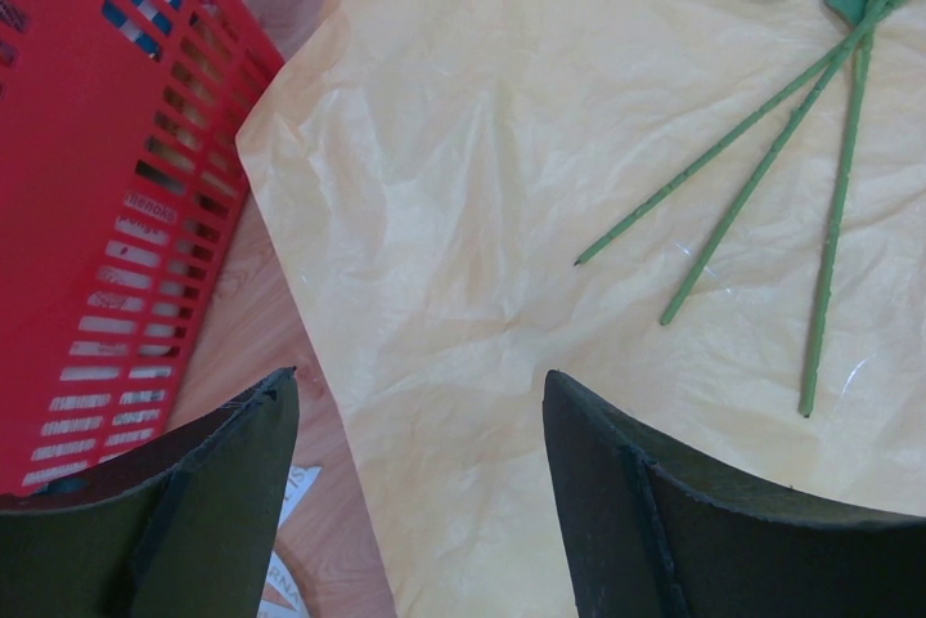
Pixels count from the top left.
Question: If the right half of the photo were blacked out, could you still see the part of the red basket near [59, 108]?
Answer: yes

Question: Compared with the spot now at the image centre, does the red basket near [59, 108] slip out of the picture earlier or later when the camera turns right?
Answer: earlier

